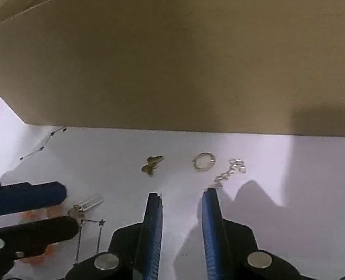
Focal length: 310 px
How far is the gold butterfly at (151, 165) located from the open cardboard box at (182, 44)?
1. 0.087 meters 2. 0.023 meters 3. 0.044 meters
1
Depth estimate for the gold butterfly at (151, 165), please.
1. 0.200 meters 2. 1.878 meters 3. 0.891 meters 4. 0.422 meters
1
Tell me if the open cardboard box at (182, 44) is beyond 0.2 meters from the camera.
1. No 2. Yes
1
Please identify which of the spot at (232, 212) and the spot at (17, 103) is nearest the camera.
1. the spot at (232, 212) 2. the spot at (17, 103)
1
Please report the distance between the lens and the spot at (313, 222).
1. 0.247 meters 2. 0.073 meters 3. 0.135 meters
3
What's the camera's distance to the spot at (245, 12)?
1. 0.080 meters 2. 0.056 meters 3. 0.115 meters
3
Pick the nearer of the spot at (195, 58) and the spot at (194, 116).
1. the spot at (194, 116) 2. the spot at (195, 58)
2
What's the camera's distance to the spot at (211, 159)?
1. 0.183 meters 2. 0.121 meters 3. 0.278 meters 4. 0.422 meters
1
